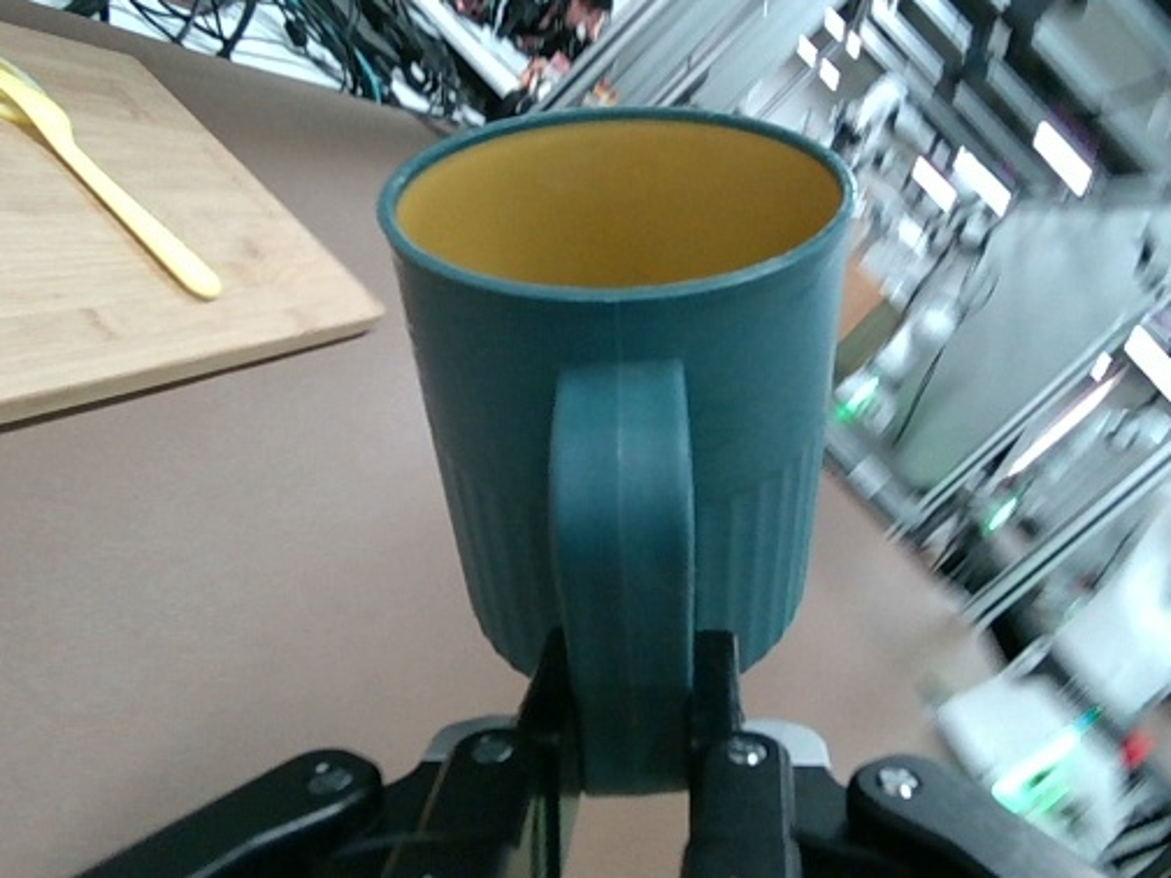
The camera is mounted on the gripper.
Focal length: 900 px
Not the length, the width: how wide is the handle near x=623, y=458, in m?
0.017 meters
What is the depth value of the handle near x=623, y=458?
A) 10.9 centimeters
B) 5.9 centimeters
A
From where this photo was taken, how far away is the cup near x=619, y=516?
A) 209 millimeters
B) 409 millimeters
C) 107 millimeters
C
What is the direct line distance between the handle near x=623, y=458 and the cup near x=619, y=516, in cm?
0.7 centimeters
